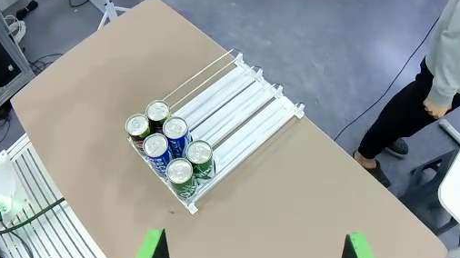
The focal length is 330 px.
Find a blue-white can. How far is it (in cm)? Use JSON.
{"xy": [155, 144], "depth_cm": 63.3}
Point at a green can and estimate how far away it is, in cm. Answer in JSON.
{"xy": [180, 171], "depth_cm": 61.5}
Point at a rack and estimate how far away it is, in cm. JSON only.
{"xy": [236, 113], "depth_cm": 82.7}
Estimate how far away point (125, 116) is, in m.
0.82
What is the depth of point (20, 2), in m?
2.21
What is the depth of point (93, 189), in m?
0.73
